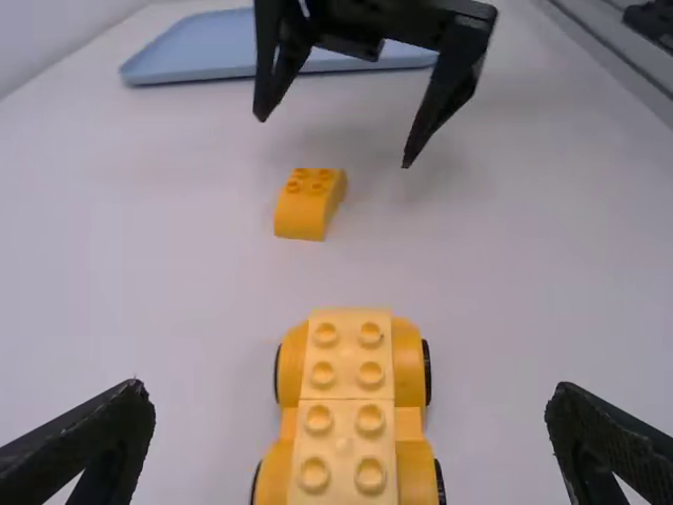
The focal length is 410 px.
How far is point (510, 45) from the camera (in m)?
0.469
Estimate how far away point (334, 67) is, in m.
0.441
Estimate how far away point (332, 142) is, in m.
0.338
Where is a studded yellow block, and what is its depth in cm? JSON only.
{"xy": [313, 192], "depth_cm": 24.9}
